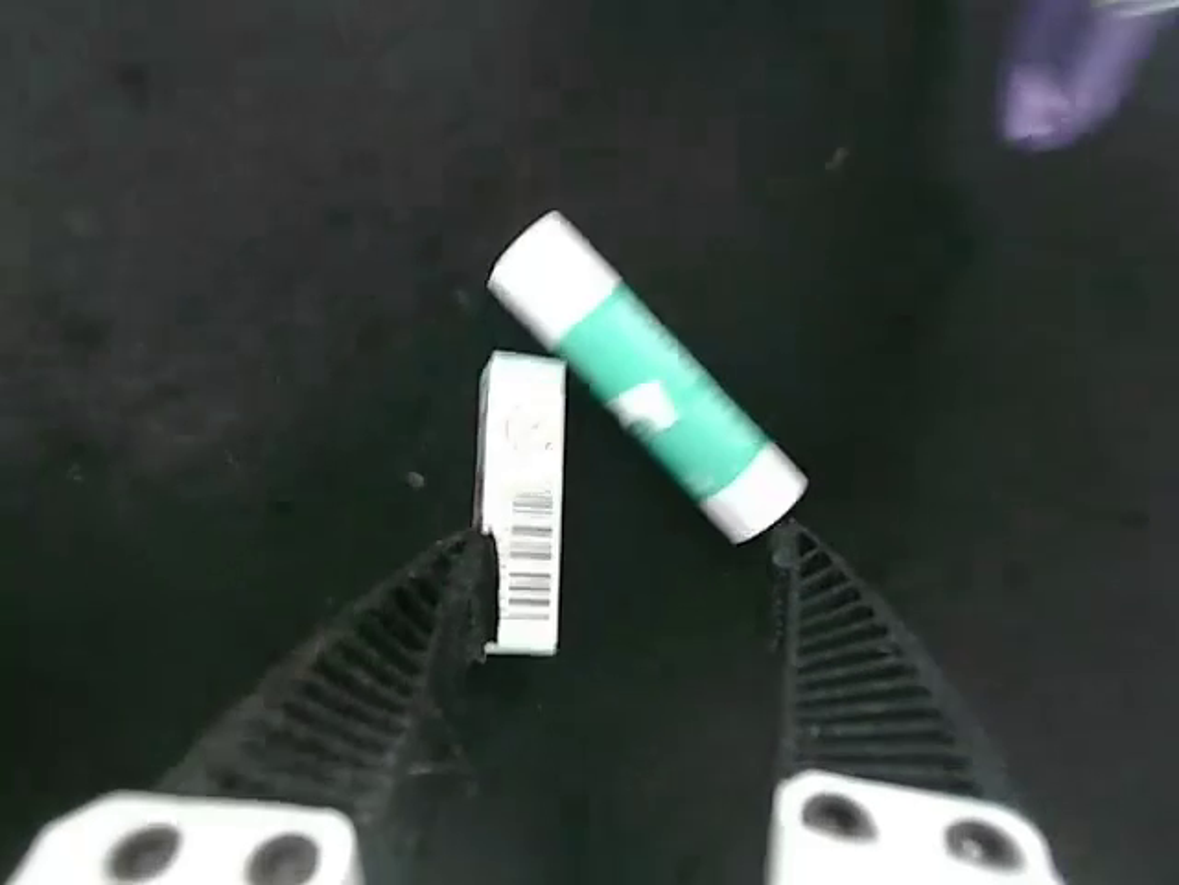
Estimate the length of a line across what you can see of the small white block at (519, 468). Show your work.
Actual size ~ 5.9 cm
Opposite edges: (514, 653), (523, 354)
Size in the image = sqrt((523 - 514)**2 + (653 - 354)**2) = 299 px
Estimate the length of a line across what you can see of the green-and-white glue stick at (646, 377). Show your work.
Actual size ~ 8.0 cm
Opposite edges: (514, 240), (780, 517)
Size in the image = sqrt((780 - 514)**2 + (517 - 240)**2) = 384 px
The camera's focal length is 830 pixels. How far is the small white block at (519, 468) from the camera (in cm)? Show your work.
Distance = focal length * actual size / size in the image = 830 * 5.9 / 299 = 16.4 cm
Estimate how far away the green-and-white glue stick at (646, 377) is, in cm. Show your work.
Distance = focal length * actual size / size in the image = 830 * 8.0 / 384 = 17.3 cm
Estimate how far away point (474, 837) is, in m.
0.16
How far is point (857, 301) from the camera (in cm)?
20.5
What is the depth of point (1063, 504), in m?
0.20
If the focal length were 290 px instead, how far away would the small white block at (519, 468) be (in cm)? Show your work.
Distance = focal length * actual size / size in the image = 290 * 5.9 / 299 = 5.7 cm
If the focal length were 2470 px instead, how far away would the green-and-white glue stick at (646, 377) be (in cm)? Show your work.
Distance = focal length * actual size / size in the image = 2470 * 8.0 / 384 = 51.5 cm
